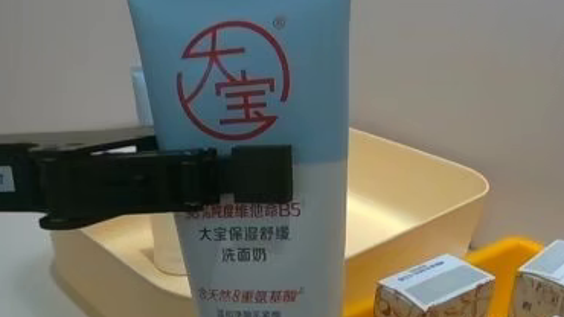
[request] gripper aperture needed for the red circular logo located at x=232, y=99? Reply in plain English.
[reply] A grasp on the red circular logo located at x=232, y=99 requires a jaw opening of about 4 cm.
